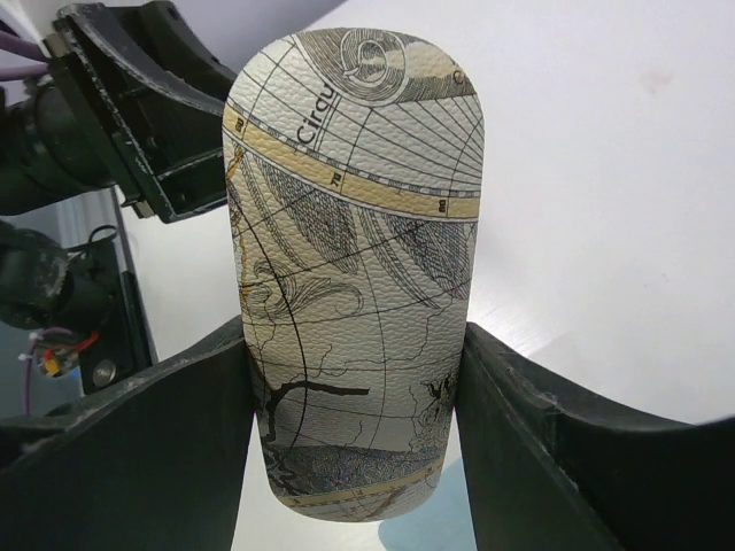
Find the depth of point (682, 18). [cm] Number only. 44.3
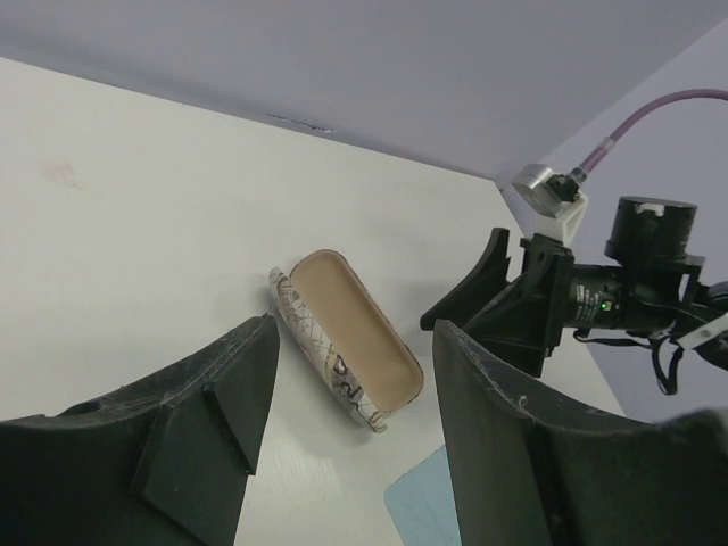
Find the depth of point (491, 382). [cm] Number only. 8.9
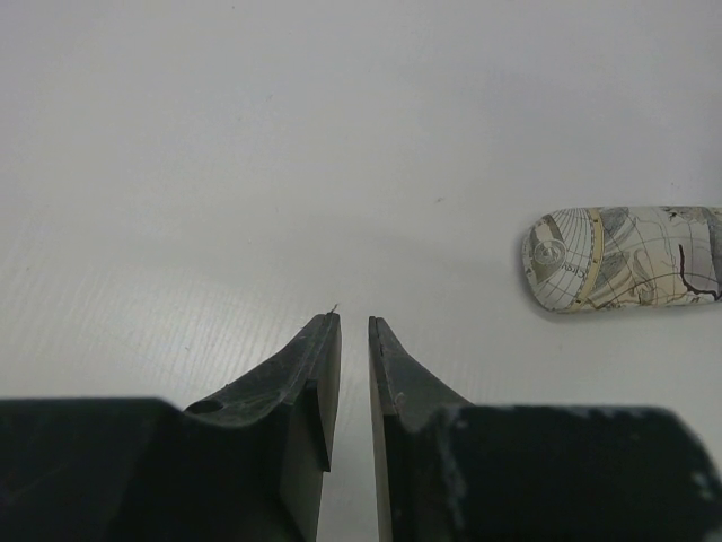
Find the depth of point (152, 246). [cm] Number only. 23.0
